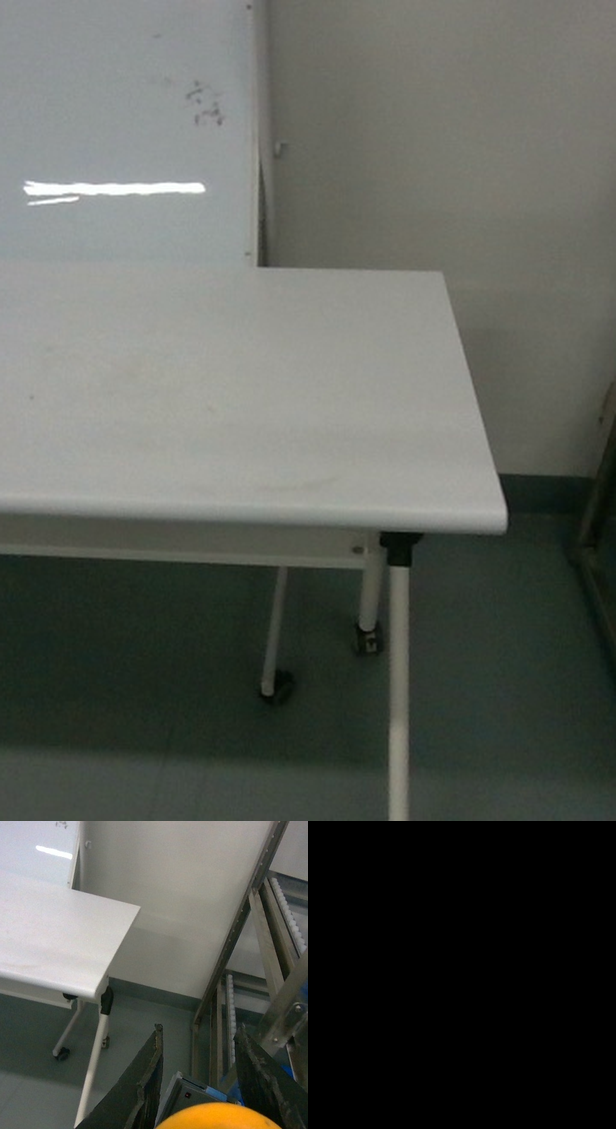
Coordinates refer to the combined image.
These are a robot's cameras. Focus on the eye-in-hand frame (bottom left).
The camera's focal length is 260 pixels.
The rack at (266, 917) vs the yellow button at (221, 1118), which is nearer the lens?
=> the yellow button
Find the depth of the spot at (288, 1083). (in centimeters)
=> about 6.8 centimeters
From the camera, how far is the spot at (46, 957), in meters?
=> about 0.592 meters
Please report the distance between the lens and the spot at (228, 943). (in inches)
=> about 43.4 inches
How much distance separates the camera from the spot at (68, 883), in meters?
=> about 0.929 meters
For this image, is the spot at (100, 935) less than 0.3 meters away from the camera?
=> no
